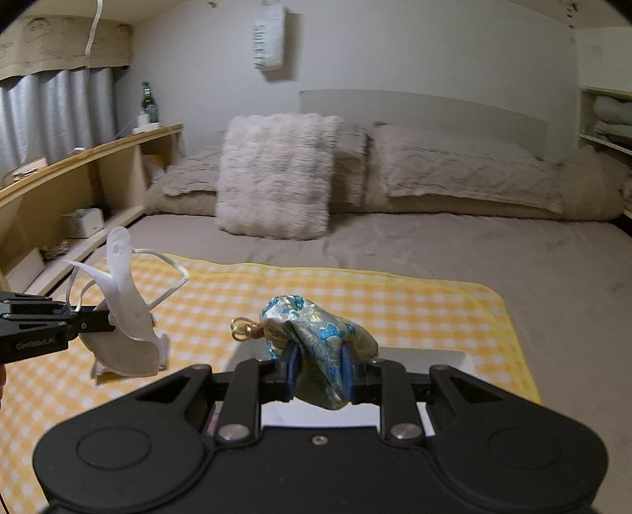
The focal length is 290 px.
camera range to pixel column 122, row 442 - 4 centimetres
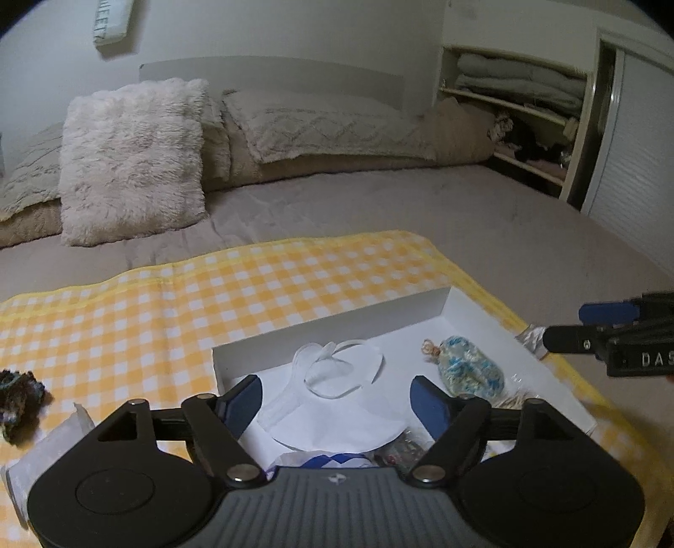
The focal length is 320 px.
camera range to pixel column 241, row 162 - 75 centimetres
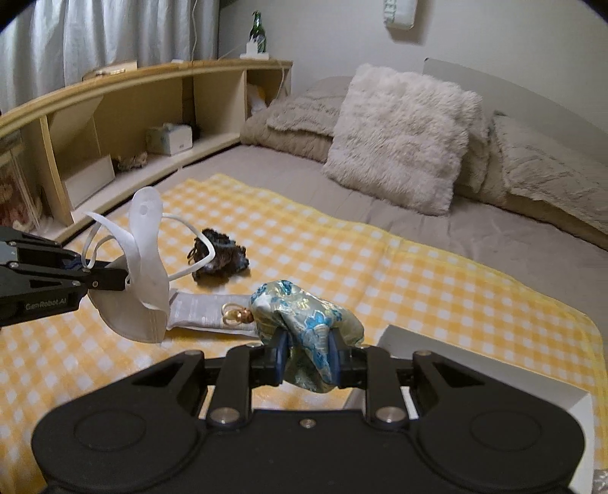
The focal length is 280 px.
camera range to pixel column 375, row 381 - 7 centimetres
